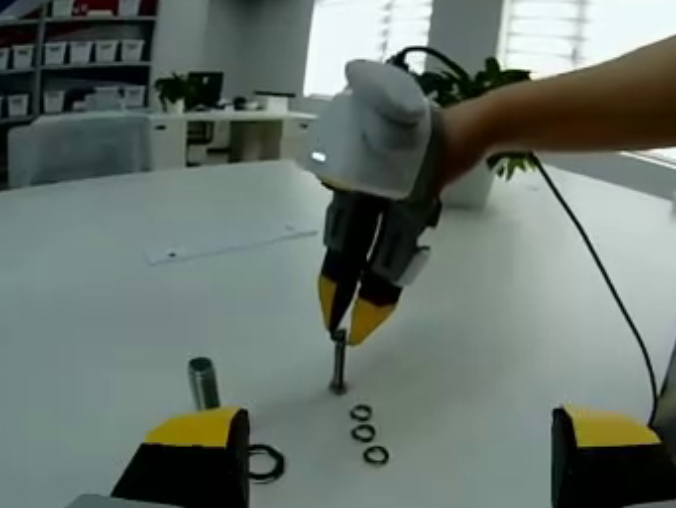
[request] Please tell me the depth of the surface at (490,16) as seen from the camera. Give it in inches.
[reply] 87.4
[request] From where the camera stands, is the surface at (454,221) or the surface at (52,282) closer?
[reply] surface at (52,282)
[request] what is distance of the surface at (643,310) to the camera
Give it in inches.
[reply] 20.1
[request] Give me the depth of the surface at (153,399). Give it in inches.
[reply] 12.2
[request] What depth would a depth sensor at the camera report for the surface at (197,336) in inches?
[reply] 16.1
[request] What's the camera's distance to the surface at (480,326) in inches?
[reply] 18.7
